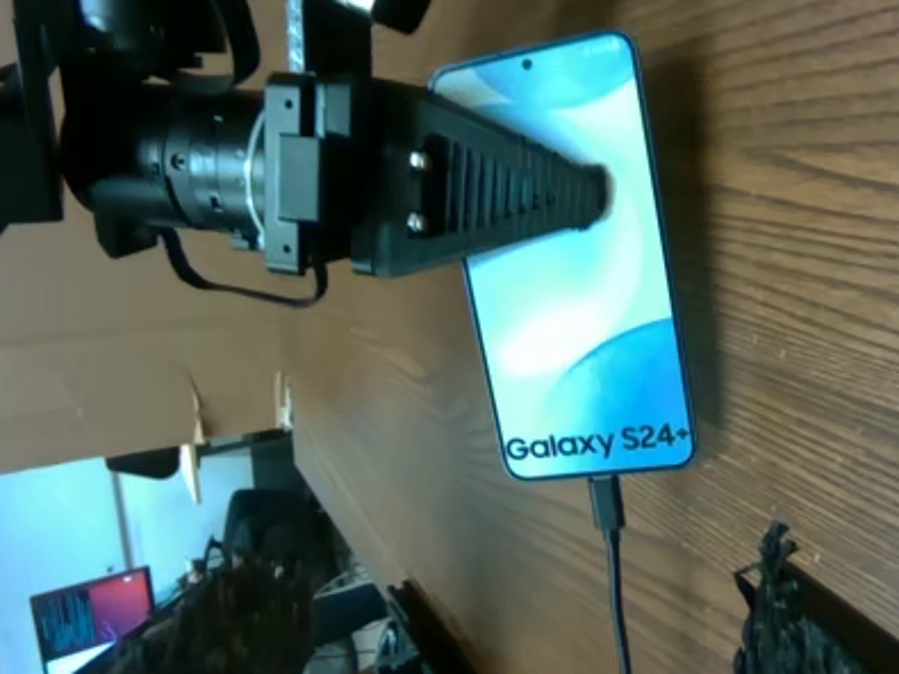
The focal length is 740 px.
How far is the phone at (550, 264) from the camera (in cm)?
26.9
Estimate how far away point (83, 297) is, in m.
0.789
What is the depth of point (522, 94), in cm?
25.6
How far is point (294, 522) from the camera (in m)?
2.930
